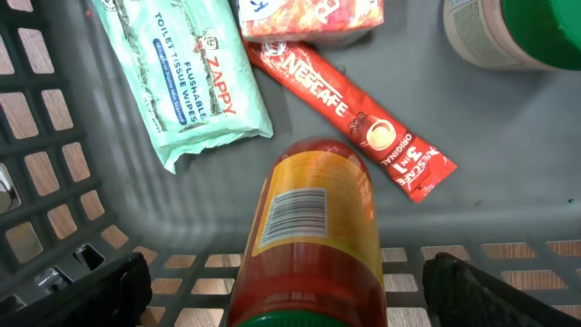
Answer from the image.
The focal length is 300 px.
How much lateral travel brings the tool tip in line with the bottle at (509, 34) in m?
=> The horizontal offset in the image from the tool tip to the bottle at (509, 34) is 0.081m right.
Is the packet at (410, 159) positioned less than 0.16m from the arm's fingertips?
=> yes
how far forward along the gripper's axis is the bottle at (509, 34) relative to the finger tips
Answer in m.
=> The remaining forward travel before the fingers are even with the bottle at (509, 34) is 0.047m.
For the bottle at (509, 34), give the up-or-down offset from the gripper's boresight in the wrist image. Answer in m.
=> On the wrist cam picture, the bottle at (509, 34) is away from where the fingers aim, vertically, by 0.068m up.
